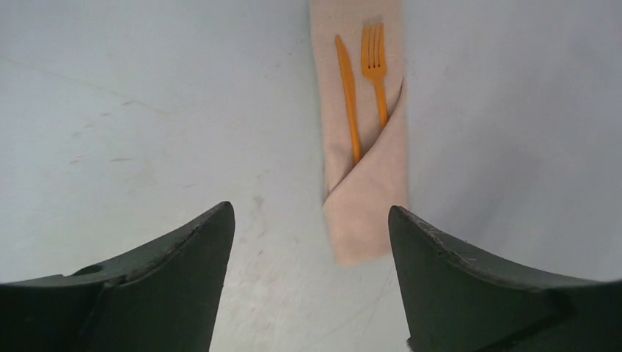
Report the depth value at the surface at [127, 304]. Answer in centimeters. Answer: about 6.8 cm
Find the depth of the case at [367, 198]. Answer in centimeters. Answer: about 29.9 cm
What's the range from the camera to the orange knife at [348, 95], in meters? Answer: about 0.283 m
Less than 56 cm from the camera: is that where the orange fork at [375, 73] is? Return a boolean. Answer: true
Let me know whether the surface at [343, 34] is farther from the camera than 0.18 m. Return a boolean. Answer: true
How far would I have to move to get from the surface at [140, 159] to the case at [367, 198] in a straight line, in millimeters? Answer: about 203 mm
